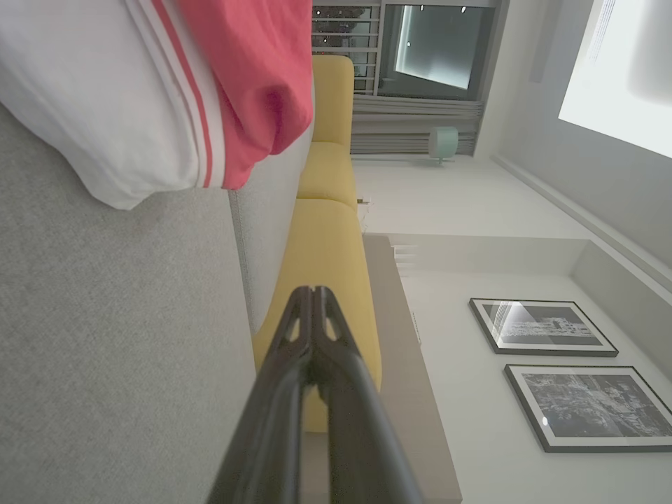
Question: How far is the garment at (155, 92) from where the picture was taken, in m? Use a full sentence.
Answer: From the lens, the garment at (155, 92) is about 0.15 m away.

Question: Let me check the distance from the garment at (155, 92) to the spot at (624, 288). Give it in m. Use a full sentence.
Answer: distance from the garment at (155, 92) to the spot at (624, 288) is roughly 2.47 m

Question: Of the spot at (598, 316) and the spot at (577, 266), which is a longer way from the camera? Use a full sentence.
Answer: Between the spot at (598, 316) and the spot at (577, 266), the more distant from the lens is the spot at (577, 266).

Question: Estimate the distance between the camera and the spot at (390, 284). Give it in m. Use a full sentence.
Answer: The depth at the spot at (390, 284) is 1.74 m.

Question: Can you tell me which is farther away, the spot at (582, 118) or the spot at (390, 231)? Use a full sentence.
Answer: Checking the spot at (582, 118) against the spot at (390, 231), the farther from the camera turns out to be the spot at (582, 118).

